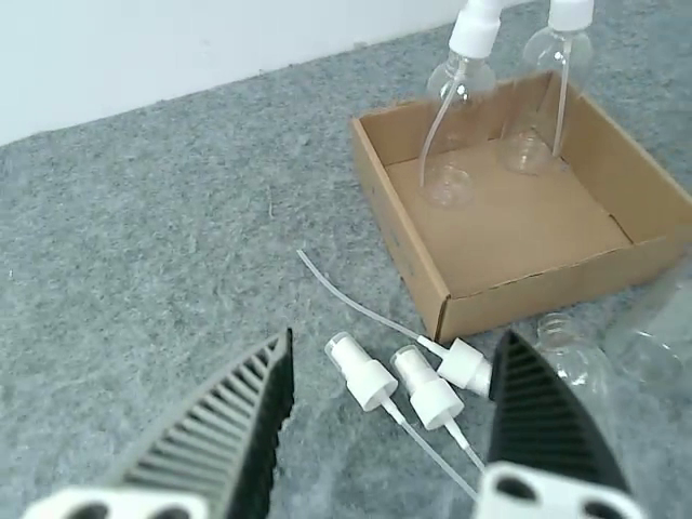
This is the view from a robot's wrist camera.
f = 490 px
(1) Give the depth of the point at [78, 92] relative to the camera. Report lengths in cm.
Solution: 43.3 centimetres
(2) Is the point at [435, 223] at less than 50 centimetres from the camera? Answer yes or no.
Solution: yes
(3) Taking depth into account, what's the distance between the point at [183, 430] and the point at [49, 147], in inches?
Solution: 15.6 inches
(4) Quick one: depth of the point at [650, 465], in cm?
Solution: 22.1 centimetres
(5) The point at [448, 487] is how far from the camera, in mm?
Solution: 228 millimetres
